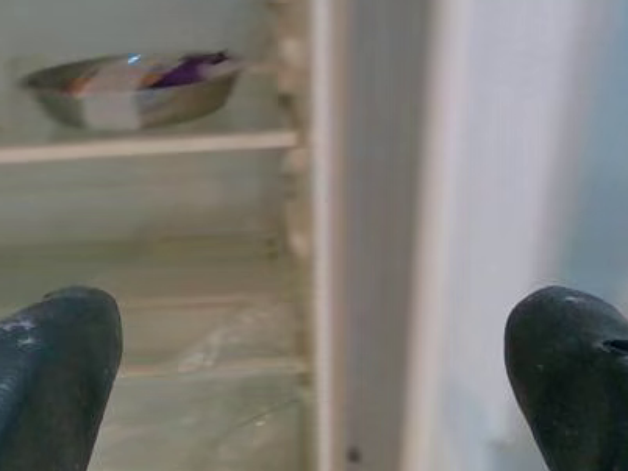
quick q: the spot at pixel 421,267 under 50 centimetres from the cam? Yes
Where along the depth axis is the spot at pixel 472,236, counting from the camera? I'd say 24.5 centimetres.
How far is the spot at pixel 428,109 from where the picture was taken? 23.2 centimetres, roughly.
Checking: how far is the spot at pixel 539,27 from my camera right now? The camera is 21.3 centimetres from the spot at pixel 539,27.
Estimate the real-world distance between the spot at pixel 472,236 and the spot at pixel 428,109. Best guess: 5.1 centimetres.
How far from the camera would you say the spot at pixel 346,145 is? Somewhere near 27.0 centimetres.
